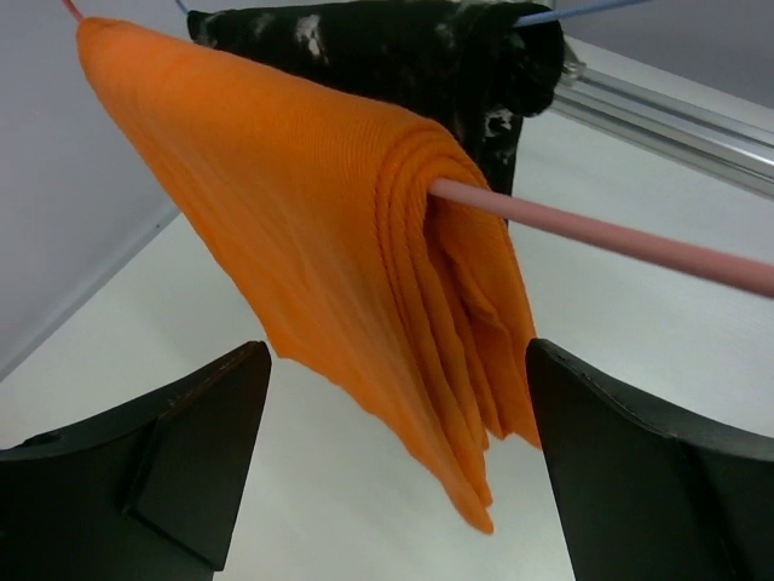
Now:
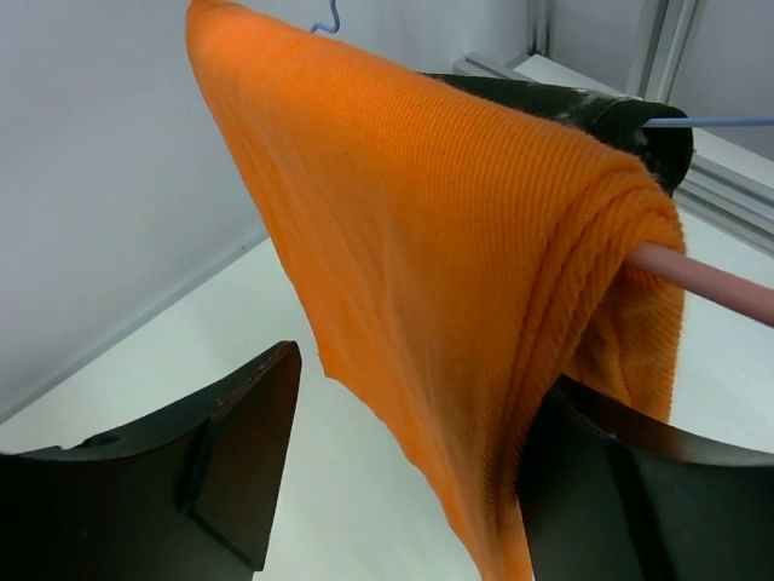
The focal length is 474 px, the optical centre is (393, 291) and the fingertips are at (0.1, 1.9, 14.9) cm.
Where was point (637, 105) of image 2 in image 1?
[508, 7]
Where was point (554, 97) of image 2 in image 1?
[430, 10]
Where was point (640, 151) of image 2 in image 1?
[518, 55]
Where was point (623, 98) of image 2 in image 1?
[494, 2]
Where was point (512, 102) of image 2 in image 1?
[388, 25]
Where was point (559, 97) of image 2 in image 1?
[435, 10]
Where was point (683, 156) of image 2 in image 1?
[559, 54]
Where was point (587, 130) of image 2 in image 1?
[460, 42]
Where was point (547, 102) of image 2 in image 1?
[424, 17]
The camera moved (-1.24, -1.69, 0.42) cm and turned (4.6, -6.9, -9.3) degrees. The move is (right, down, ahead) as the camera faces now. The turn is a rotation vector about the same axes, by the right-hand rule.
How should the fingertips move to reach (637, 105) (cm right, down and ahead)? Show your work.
Match in image 1: (508, 7)
Lens distortion: small
Without the rotation = (508, 7) rotated by (-4.6, 6.9, 9.3) degrees = (606, 72)
Shift in y = 72 - 105 = -33 px
Pixels from centre = 72 - 291 = -219 px
Depth = (focal length × move down - pixels from centre × move ahead) / shift = (474 × (-1.69) - (-219) × 0.42) / (-33) = (-801.06 - (-91.98)) / (-33) = -709.08 / (-33) = 21.5 cm
Right of the camera = (x - centre x) × depth / focal length = (637 - 393) × 21.5 / 474 = 11.1 cm
Down from the camera = (y - centre y) × depth / focal length = (105 - 291) × 21.5 / 474 = -8.4 cm
Offset = (right, down, depth) - fingertips = (11.1, -8.4, 21.5) - (0.1, 1.9, 14.9) = (11.0, -10.3, 6.6) cm
Would closing now pinch that exact spot? no
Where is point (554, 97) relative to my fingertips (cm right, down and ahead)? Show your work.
Match in image 1: (430, 10)
Lens distortion: small
Without the rotation = (430, 10) rotated by (-4.6, 6.9, 9.3) degrees = (527, 67)
Shift in y = 67 - 97 = -30 px
Pixels from centre = 67 - 291 = -224 px
Depth = (focal length × move down - pixels from centre × move ahead) / shift = (474 × (-1.69) - (-224) × 0.42) / (-30) = (-801.06 - (-94.08)) / (-30) = -706.98 / (-30) = 23.6 cm
Right of the camera = (x - centre x) × depth / focal length = (554 - 393) × 23.6 / 474 = 8.0 cm
Down from the camera = (y - centre y) × depth / focal length = (97 - 291) × 23.6 / 474 = -9.7 cm
Offset = (right, down, depth) - fingertips = (8.0, -9.7, 23.6) - (0.1, 1.9, 14.9) = (7.9, -11.6, 8.7) cm
Would closing now pinch that exact spot? no
